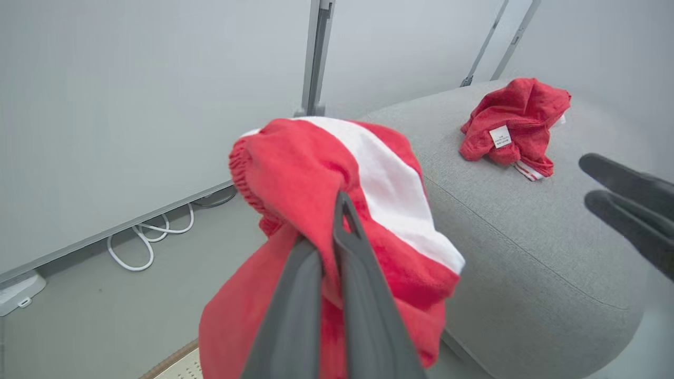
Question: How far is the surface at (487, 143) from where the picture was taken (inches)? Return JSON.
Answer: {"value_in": 16.2}

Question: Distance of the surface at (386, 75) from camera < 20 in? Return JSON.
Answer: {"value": false}

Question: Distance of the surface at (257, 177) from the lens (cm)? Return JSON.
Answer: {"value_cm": 9.3}

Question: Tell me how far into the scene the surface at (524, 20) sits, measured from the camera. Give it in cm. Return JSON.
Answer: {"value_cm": 113.0}

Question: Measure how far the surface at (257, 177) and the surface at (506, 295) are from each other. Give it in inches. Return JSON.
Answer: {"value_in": 15.7}

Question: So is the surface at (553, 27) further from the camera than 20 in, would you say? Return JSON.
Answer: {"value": true}

